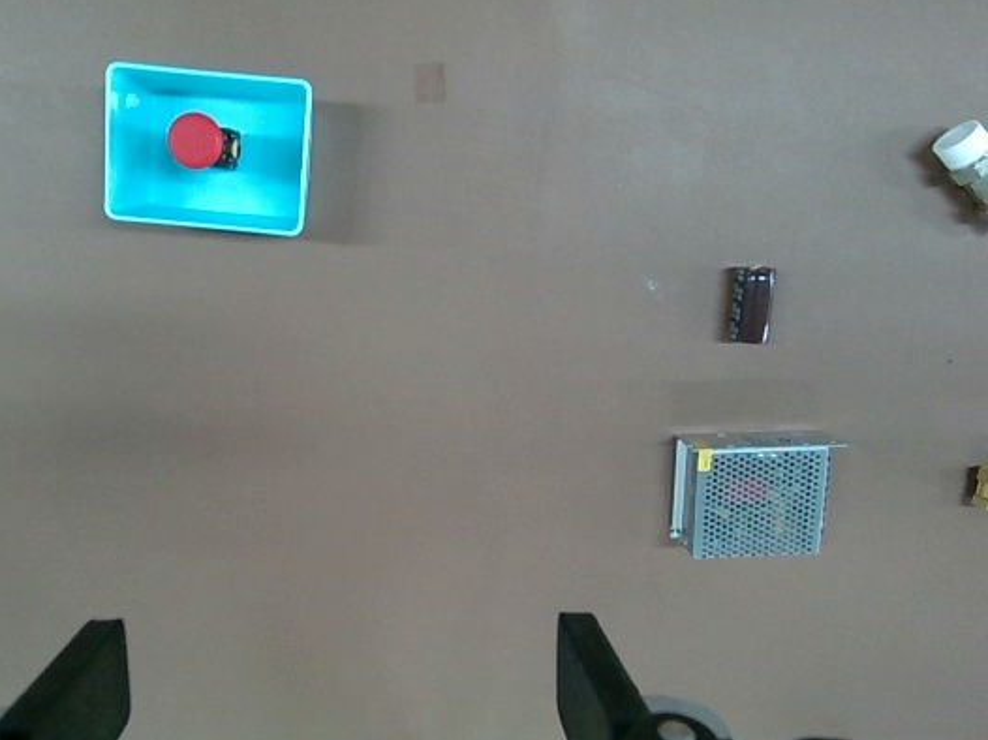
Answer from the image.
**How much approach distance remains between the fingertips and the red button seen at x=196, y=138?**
0.353 m.

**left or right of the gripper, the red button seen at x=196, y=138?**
Left.

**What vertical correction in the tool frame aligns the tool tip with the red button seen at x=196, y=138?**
Up: 0.183 m.

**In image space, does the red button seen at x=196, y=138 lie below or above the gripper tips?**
Above.

